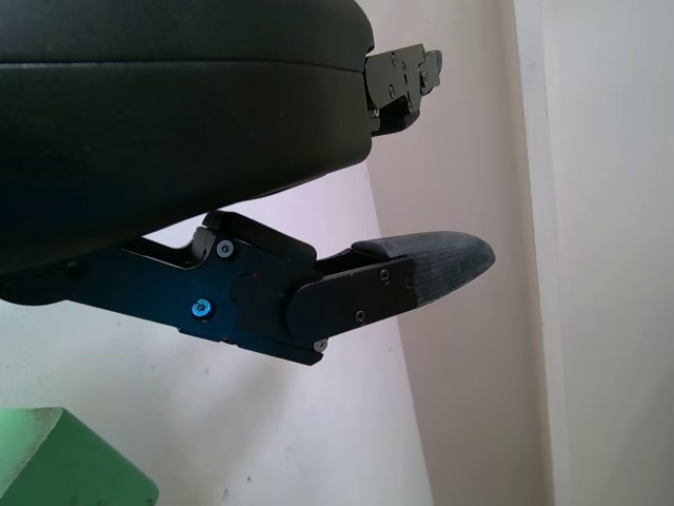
how far away is the surface at 57,473 from the green block at 63,464
Use m.
Answer:
The estimated distance from the surface at 57,473 to the green block at 63,464 is 0.002 metres.
Quick one: depth of the surface at 41,469 (m)?
Answer:
Relative to the camera, the surface at 41,469 sits at a depth of 0.094 metres.
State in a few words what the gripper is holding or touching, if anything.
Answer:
Nothing visible.
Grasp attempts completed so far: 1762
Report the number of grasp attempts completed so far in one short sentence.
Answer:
So far, 1762 grasp attempts have been completed.
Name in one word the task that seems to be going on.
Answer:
Grasping
Checking: how far is the green block at 63,464 from my camera right now (m)?
Answer:
The green block at 63,464 lies at roughly 0.099 metres from the camera.
What's the distance to the surface at 57,473 from the camera position (m)?
Answer:
The distance between the lens and the surface at 57,473 is 0.097 metres.
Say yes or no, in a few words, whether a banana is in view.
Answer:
No, no banana visible.
